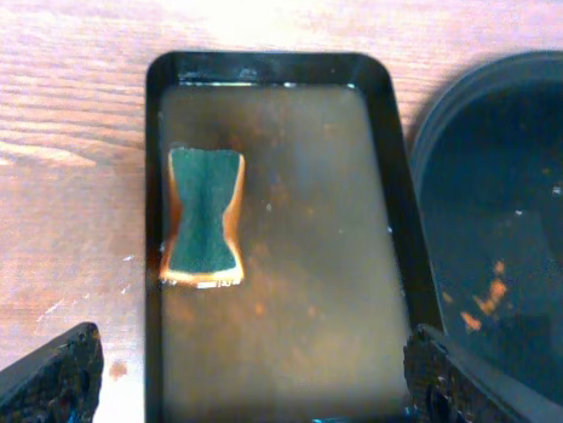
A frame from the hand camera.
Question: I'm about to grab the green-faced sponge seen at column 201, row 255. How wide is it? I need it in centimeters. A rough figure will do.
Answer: The span of the green-faced sponge seen at column 201, row 255 from edge to edge is 5 cm.

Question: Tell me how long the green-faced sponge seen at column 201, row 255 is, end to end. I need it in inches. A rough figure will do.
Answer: The longest measurement of the green-faced sponge seen at column 201, row 255 is around 4 in.

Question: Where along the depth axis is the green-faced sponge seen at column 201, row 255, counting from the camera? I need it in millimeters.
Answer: The camera is separated from the green-faced sponge seen at column 201, row 255 by 252 mm.

